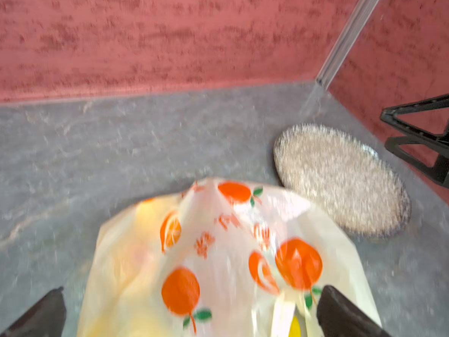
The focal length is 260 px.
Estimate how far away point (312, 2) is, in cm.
64.4
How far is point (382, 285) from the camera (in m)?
0.398
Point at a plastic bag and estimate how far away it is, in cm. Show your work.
Location: (212, 259)
Opposite edges: (88, 281), (366, 281)
Span in pixels = 366 - 88 = 278 px
Real span ≈ 29.8 cm
Distance from the camera = focal length × real span / span in pixels = 260 × 29.8 / 278 = 27.9 cm
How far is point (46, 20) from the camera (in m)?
0.464
